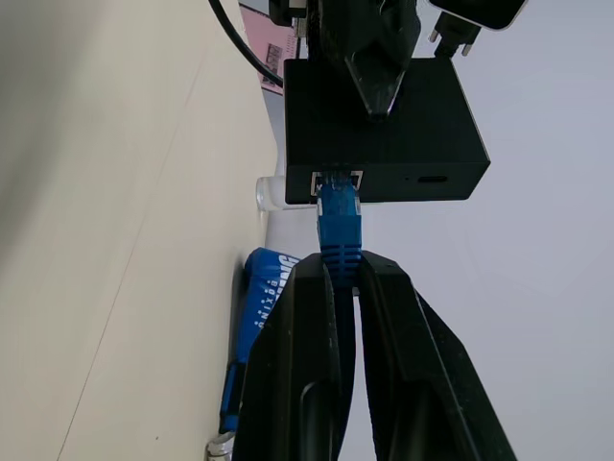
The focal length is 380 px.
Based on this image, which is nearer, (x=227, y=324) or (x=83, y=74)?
(x=83, y=74)

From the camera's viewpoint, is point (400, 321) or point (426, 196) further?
point (426, 196)

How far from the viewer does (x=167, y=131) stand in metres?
0.379

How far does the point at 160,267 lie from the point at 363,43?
0.300 m

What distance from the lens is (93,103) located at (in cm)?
26.9

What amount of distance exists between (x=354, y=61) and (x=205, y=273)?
15.39 inches

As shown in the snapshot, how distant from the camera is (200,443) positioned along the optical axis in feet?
1.438

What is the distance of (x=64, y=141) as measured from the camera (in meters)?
0.242

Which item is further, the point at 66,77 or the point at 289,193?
the point at 66,77

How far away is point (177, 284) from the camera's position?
391mm

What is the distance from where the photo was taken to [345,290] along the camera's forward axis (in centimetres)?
8.9

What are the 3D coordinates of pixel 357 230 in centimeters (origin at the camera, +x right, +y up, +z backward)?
(1.4, 0.0, -9.7)

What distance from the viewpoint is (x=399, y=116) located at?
115 mm

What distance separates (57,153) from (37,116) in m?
0.023

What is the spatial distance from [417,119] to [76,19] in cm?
25.4

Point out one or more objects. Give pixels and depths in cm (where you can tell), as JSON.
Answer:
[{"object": "small black box", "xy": [384, 126], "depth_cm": 11.3}, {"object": "blue Ethernet cable", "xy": [338, 216]}]

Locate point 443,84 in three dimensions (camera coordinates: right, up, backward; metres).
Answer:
(0.047, 0.048, -0.124)

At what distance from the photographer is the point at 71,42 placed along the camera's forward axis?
24.8 centimetres
